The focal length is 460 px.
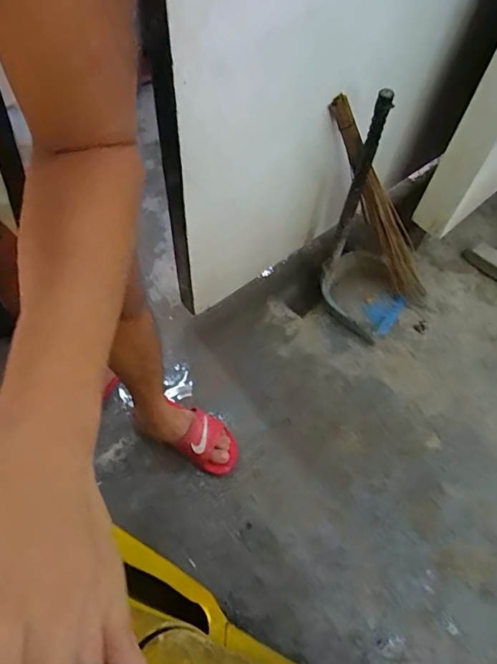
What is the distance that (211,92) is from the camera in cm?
119.0

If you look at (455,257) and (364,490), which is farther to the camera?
(455,257)

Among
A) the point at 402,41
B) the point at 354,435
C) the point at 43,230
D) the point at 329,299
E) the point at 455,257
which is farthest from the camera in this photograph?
the point at 455,257

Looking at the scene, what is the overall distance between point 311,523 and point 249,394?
0.333m

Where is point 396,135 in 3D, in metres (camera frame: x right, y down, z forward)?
(0.418, -0.555, 1.314)

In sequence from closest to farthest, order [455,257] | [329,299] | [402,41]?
1. [402,41]
2. [329,299]
3. [455,257]

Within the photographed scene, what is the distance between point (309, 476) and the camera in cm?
106.6

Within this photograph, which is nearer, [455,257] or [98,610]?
[98,610]

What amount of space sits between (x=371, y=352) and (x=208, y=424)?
0.471m

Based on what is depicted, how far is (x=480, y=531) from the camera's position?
97.0cm

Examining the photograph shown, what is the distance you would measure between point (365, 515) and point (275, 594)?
0.820ft

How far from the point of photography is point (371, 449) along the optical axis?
42.72 inches

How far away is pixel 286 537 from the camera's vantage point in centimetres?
98.7

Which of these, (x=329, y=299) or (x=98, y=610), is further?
(x=329, y=299)

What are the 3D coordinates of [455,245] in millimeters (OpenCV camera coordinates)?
(654, -273, 1472)

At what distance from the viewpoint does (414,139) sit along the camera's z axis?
1.280 meters

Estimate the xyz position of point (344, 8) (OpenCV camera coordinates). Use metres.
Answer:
(0.194, -0.657, 0.944)

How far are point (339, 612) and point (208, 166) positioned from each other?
1.070 metres

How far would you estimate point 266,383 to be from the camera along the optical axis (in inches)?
46.77

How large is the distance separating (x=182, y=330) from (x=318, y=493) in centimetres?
51.3

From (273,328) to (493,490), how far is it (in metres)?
0.633

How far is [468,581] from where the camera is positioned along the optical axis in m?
0.938

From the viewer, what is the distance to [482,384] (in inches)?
46.20
